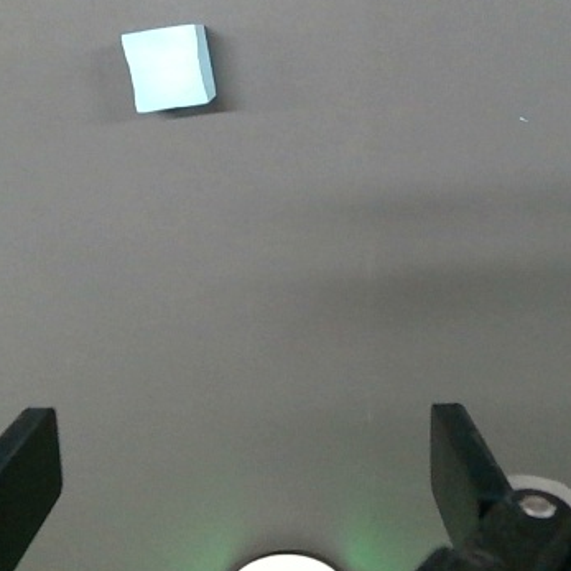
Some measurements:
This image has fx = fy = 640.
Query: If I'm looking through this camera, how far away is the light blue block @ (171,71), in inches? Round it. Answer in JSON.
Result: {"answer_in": 20}
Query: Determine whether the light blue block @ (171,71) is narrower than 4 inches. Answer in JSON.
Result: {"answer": true}
